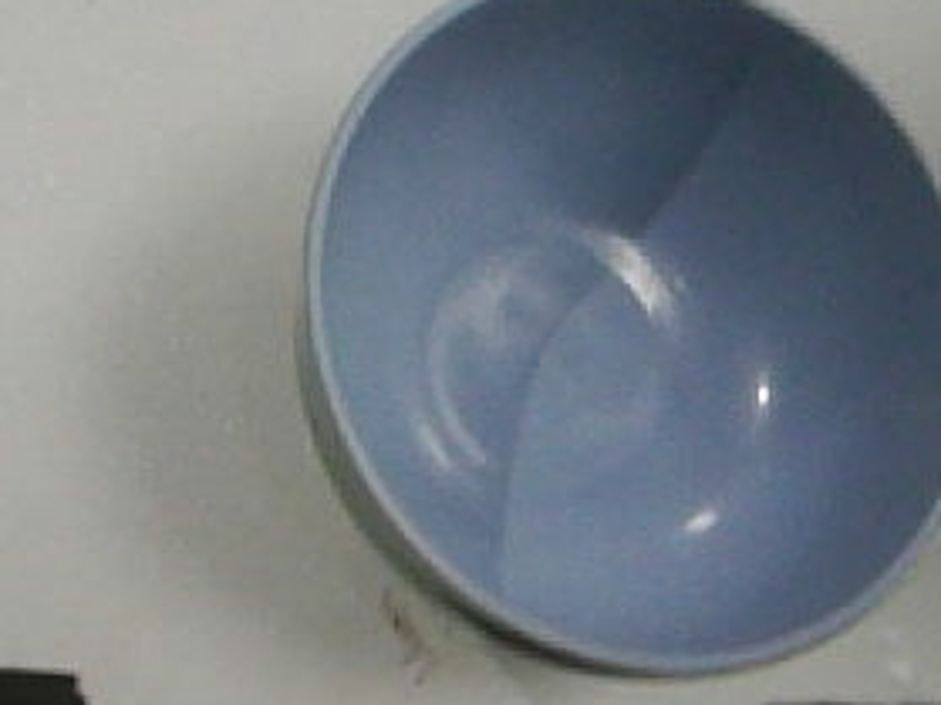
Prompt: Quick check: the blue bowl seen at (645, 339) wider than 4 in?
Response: yes

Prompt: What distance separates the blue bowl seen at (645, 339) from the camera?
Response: about 0.367 m

